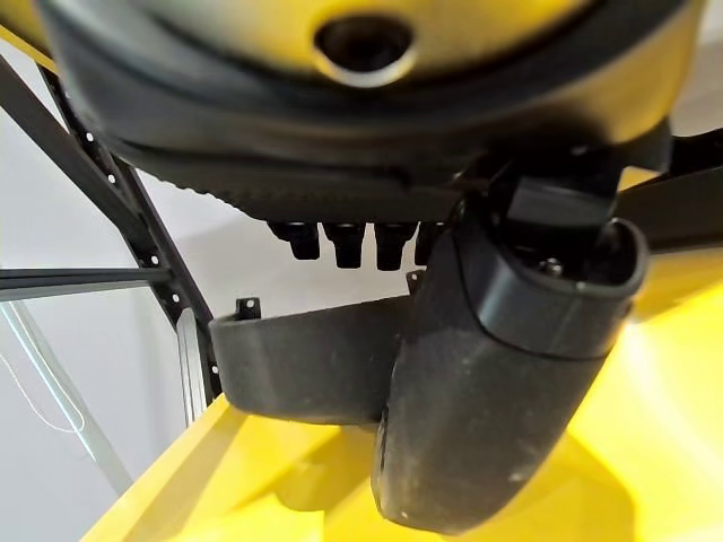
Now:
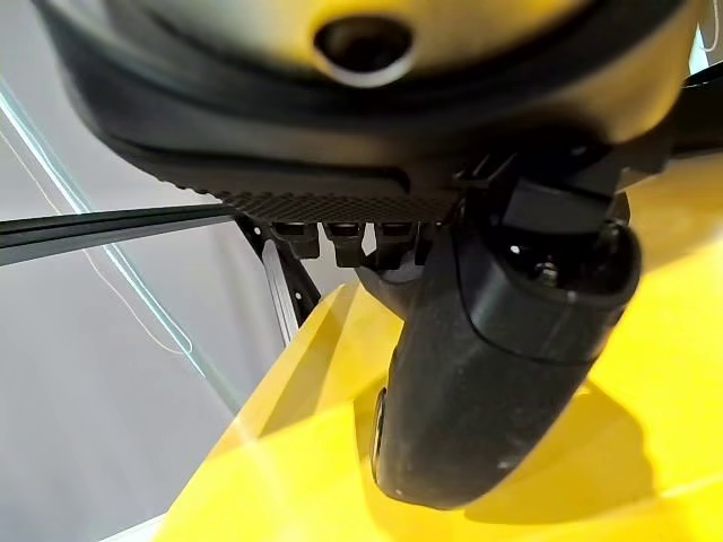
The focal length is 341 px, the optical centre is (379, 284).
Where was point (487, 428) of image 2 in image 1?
on the gripper
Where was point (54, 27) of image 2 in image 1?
on the gripper
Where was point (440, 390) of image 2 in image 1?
on the gripper
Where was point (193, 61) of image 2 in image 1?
on the gripper
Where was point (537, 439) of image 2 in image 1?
on the gripper
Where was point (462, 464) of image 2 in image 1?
on the gripper
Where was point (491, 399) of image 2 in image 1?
on the gripper
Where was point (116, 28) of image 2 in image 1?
on the gripper
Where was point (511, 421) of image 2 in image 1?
on the gripper
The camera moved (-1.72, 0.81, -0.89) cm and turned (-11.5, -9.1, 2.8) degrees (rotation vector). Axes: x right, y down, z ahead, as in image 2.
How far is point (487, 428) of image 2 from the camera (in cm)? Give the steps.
Same point in image 1: it moves with the camera, so can't triangulate
Depth by eye ≈ 6.7 cm
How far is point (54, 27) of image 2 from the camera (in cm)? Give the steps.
Same point in image 1: it moves with the camera, so can't triangulate
Depth by eye ≈ 4.3 cm
